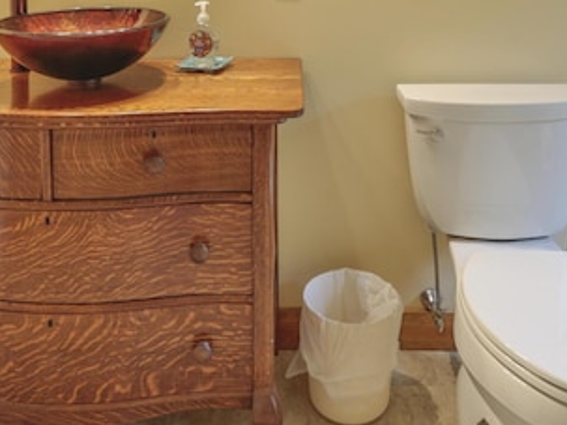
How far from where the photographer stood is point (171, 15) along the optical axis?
2234 mm

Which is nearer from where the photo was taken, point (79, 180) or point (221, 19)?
point (79, 180)

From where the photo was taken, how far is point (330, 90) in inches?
89.2

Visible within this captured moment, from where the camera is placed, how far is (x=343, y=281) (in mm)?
2284

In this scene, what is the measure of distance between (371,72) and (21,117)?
3.09 feet

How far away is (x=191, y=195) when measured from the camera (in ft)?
5.79

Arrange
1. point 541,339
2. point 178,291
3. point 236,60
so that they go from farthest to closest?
1. point 236,60
2. point 178,291
3. point 541,339

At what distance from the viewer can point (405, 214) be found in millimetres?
2350

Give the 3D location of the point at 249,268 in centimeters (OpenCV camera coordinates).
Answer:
(-7, 11, 180)

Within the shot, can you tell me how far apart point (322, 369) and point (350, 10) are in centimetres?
90

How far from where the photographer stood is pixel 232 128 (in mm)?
1720

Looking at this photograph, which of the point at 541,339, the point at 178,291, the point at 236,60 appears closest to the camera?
the point at 541,339

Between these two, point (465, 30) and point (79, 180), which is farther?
point (465, 30)

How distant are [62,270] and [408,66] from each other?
1019 mm

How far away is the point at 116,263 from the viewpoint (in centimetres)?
179

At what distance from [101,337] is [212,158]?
437 millimetres

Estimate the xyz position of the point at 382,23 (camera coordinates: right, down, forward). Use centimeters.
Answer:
(26, -49, 221)

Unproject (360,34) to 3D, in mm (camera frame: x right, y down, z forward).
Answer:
(199, -461, 2223)

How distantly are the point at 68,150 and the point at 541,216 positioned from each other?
108cm

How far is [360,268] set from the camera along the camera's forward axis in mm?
2398

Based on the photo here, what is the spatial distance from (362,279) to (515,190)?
487mm

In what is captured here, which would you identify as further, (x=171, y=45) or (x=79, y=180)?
(x=171, y=45)

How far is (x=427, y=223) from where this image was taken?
2.23 meters
